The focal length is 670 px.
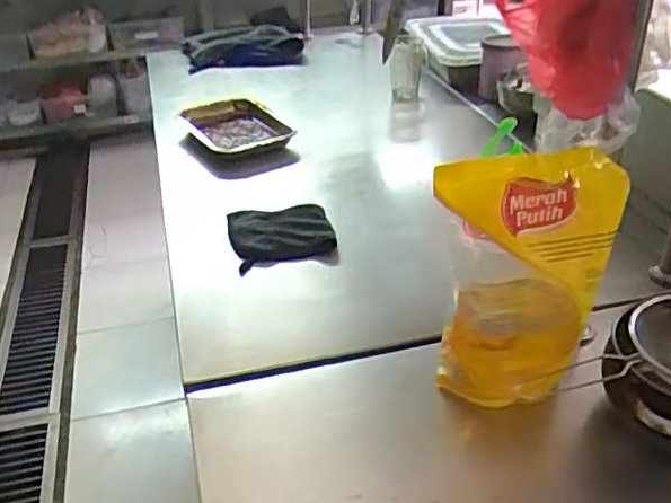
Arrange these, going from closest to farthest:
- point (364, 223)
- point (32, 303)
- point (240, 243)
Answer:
point (240, 243), point (364, 223), point (32, 303)

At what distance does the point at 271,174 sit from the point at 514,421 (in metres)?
0.735

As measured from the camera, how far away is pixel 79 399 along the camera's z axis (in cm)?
213.6

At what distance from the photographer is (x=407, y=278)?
3.248 ft

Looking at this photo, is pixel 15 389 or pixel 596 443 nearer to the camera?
pixel 596 443

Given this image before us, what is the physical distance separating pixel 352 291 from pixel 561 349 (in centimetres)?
33.0

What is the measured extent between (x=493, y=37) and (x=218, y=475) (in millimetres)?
1519

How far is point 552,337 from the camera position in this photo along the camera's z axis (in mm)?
754

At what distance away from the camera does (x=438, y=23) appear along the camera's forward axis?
226.8 cm

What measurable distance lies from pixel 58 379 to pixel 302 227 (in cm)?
143.5

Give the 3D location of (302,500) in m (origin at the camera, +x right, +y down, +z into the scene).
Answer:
(-0.032, 0.242, 0.655)

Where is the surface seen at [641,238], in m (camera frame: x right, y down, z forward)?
(0.425, -0.018, 0.961)

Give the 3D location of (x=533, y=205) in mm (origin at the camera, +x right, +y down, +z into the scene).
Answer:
(196, -45, 678)

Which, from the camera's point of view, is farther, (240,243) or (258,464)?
(240,243)

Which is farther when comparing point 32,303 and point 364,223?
point 32,303

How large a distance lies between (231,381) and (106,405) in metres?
1.455

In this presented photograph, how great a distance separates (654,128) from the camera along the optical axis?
0.824 meters

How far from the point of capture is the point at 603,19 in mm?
668

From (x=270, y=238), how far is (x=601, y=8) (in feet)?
1.906

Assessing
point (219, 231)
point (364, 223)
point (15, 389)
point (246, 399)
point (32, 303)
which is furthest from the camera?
point (32, 303)

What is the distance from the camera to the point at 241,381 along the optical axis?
0.807 meters

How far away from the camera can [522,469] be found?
695 mm

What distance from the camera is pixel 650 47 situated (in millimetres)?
713
